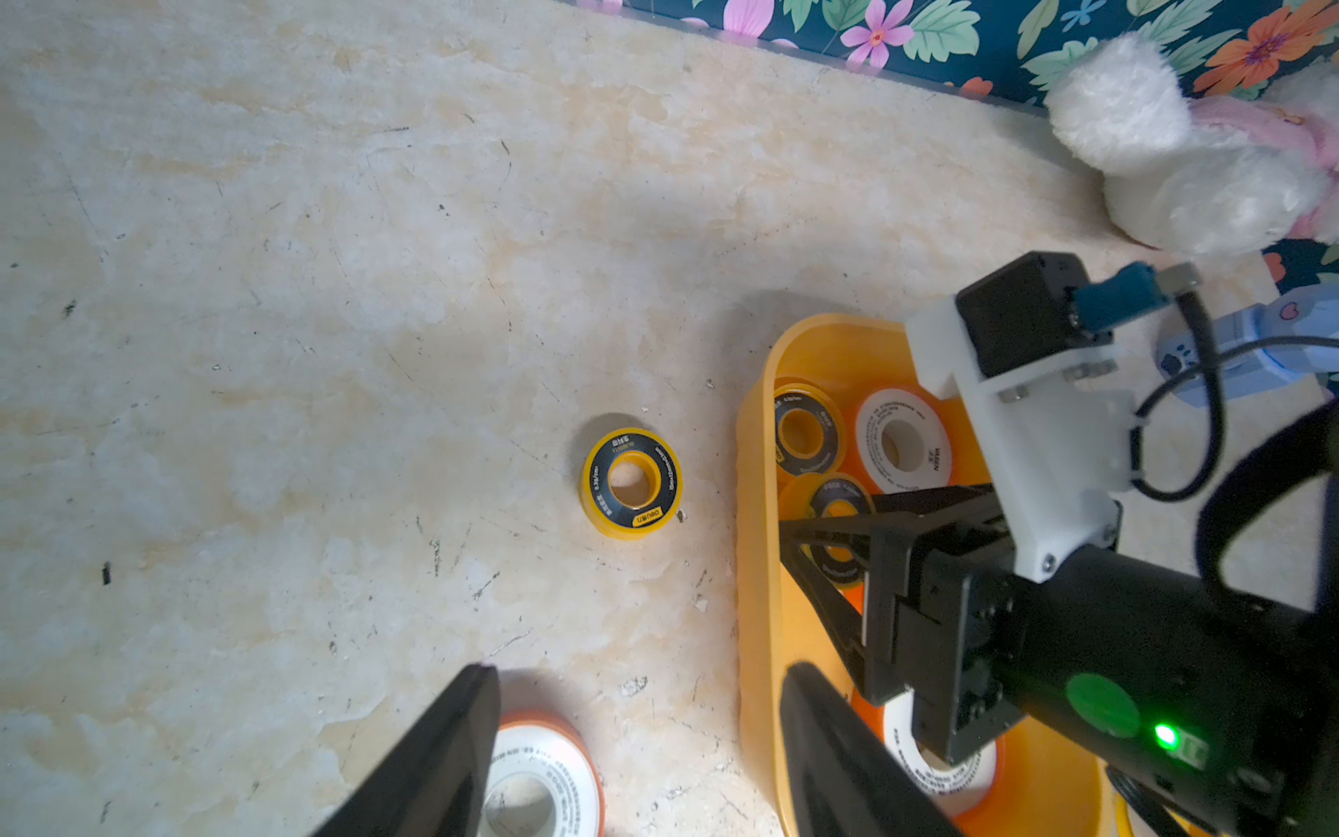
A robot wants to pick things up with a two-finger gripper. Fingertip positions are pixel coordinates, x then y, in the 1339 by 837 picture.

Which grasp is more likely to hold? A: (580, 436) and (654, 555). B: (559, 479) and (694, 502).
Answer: A

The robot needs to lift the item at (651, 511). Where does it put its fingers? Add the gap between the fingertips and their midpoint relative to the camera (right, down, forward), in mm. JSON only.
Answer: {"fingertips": [[621, 560], [644, 421]], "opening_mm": 75, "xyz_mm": [-10, 36, 262]}

